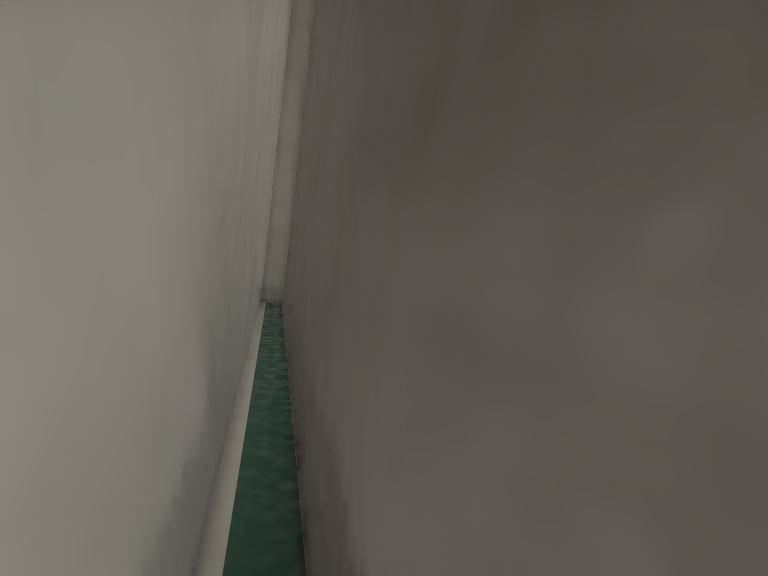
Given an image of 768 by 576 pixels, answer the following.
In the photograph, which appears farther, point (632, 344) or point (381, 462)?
point (381, 462)

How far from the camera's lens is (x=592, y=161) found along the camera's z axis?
0.679 feet

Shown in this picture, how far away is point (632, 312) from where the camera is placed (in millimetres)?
175

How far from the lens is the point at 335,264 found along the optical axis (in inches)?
40.38

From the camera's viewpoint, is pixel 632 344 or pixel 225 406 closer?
pixel 632 344

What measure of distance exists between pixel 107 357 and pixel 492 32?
0.977ft

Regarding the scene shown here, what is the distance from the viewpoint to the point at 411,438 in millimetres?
407

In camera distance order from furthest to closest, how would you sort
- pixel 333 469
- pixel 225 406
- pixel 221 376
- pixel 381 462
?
pixel 225 406 → pixel 221 376 → pixel 333 469 → pixel 381 462

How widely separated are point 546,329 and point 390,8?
2.071 feet

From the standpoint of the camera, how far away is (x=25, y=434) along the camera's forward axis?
18.7cm

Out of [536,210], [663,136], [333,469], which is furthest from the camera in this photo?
[333,469]

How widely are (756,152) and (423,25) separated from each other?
0.442m

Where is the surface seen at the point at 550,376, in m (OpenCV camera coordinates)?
(0.071, 0.038, 0.220)

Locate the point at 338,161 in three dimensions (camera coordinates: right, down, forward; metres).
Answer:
(-0.103, -0.287, 1.178)

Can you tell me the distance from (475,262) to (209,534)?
38.12 inches

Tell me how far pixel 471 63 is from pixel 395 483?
1.097ft

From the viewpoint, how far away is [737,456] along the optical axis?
13.2cm

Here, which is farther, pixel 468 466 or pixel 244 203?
pixel 244 203

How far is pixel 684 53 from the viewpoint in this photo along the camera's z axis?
0.164 meters

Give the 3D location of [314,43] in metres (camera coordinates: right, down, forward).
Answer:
(-0.489, -1.721, 3.650)

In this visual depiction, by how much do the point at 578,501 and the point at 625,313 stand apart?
73mm

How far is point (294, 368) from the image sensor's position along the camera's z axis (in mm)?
1973

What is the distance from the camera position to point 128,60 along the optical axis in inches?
10.15
